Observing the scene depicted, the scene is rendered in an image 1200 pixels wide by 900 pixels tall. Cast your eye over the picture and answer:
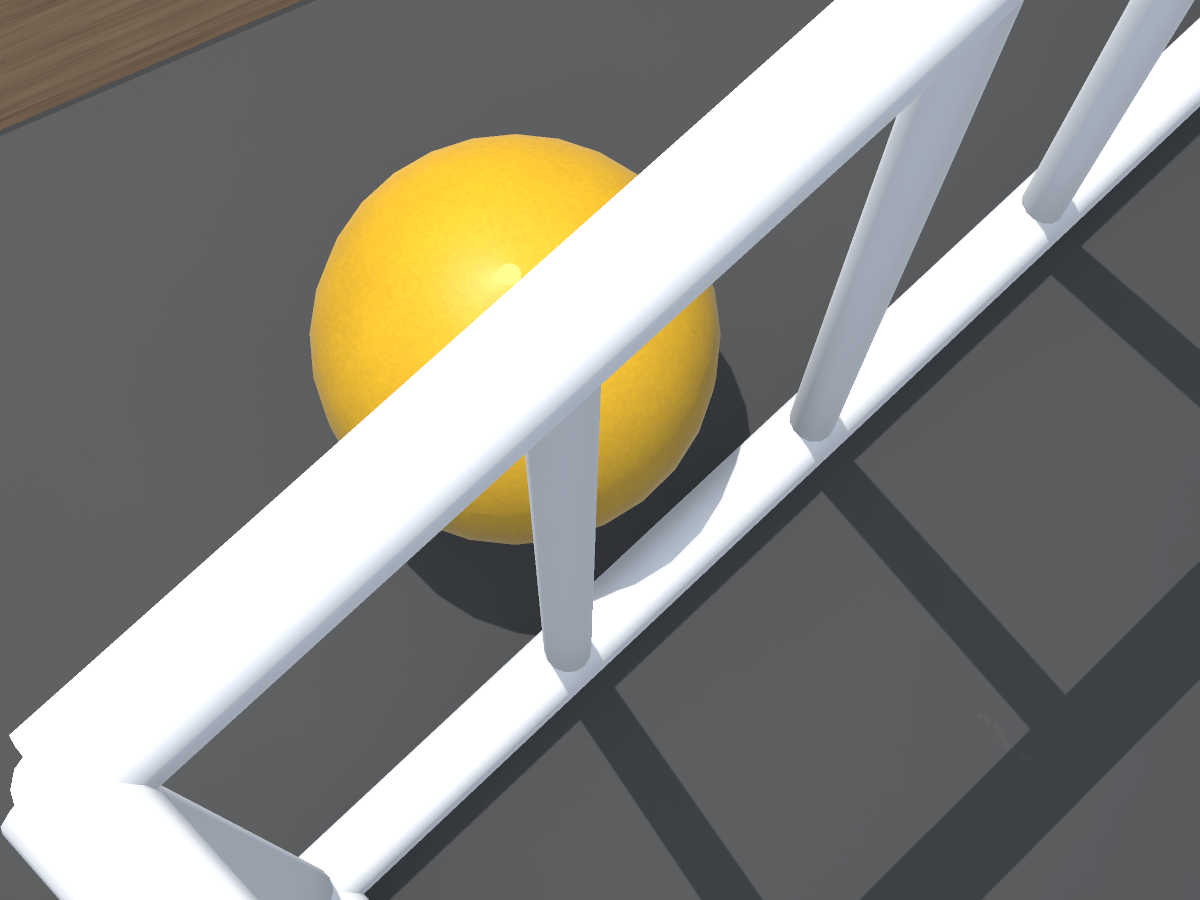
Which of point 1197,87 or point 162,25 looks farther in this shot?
point 162,25

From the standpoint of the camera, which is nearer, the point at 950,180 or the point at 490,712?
the point at 490,712

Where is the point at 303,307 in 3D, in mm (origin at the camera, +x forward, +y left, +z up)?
(356, 48, 23)

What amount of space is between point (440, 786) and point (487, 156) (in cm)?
9.4

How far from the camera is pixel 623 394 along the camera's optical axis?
299 millimetres

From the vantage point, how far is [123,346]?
1.162 ft

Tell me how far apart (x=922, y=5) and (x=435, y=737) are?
0.178 m

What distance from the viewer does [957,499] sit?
349mm

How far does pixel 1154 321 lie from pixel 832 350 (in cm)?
8.7

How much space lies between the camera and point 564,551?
0.242 meters

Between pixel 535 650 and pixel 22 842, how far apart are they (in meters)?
0.172

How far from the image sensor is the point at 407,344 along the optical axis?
11.68 inches

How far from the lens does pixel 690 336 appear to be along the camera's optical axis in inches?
12.08

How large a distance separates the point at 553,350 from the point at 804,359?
0.189 meters

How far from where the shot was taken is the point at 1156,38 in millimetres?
282

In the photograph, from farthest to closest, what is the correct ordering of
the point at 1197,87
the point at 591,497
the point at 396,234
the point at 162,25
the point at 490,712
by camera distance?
the point at 162,25
the point at 1197,87
the point at 490,712
the point at 396,234
the point at 591,497

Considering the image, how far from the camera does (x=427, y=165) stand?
31.0cm

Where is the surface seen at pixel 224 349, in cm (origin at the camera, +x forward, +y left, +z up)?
(35.4, 6.1, 1.6)

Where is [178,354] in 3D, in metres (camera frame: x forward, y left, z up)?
(0.354, 0.068, 0.016)

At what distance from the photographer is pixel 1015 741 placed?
34.0 cm

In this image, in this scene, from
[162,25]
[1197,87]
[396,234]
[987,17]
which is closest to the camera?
[987,17]

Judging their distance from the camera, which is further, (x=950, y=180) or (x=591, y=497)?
(x=950, y=180)

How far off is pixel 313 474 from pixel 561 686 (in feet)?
0.542
